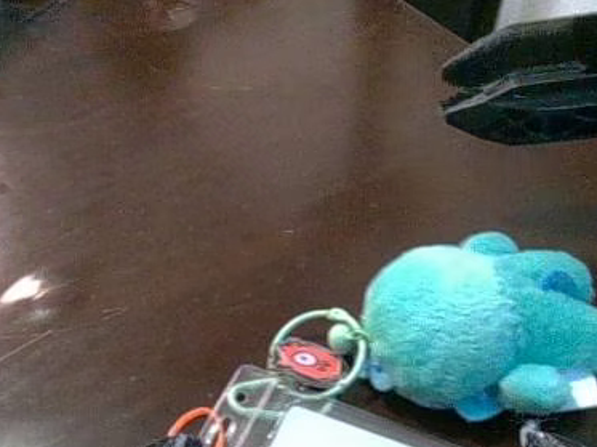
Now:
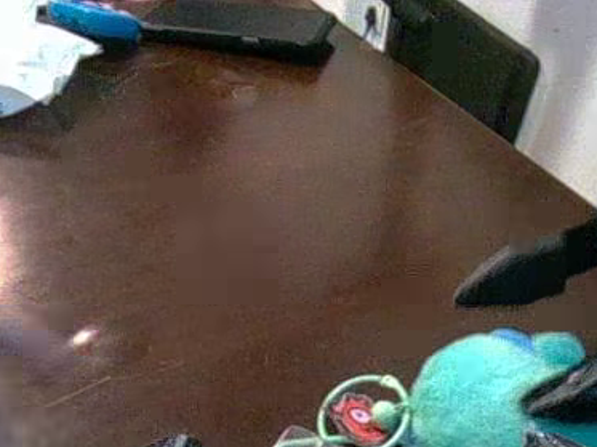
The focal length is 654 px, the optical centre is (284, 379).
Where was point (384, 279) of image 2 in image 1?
[339, 202]
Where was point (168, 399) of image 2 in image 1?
[114, 349]
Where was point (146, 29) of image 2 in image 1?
out of view
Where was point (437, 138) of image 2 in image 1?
[392, 46]
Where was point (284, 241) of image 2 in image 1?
[231, 170]
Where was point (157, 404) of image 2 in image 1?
[103, 355]
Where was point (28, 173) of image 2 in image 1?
out of view
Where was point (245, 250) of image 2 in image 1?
[190, 183]
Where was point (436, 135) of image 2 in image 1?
[390, 43]
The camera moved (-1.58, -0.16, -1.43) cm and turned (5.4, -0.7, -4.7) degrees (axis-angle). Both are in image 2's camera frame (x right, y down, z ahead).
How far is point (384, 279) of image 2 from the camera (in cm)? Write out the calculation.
In image 1: (339, 202)
Lens distortion: small
Without the rotation = (339, 202) rotated by (-5.4, 0.7, 4.7) degrees = (357, 272)
Parallax in x = 357 − 384 = -27 px
Pixels from centre = 357 − 284 = 73 px
Depth = (focal length × move right − pixels from centre × move ahead) / parallax = (654 × (-1.58) − 73 × (-1.43)) / (-27) = (-1033.32 − (-104.39)) / (-27) = -928.93 / (-27) = 34.4 cm
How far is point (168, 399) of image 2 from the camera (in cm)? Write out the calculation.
In image 1: (114, 349)
Lens distortion: small
Without the rotation = (114, 349) rotated by (-5.4, 0.7, 4.7) degrees = (123, 397)
Parallax in x = 123 − 168 = -45 px
Pixels from centre = 123 − 284 = -161 px
Depth = (focal length × move right − pixels from centre × move ahead) / parallax = (654 × (-1.58) − (-161) × (-1.43)) / (-45) = (-1033.32 − 230.23) / (-45) = -1263.55 / (-45) = 28.1 cm
